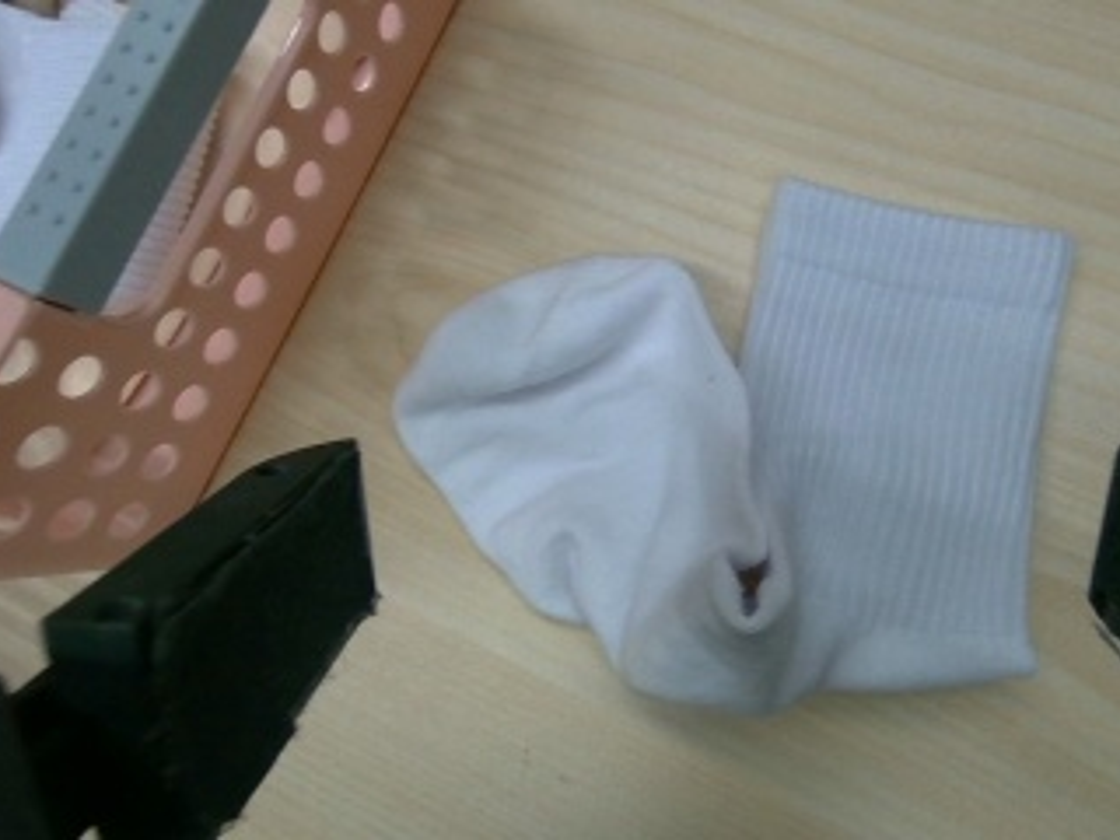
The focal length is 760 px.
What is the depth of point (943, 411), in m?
0.181
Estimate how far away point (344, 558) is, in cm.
8.3
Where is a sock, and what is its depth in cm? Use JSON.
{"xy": [904, 309], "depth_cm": 18.6}
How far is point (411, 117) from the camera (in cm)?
20.8
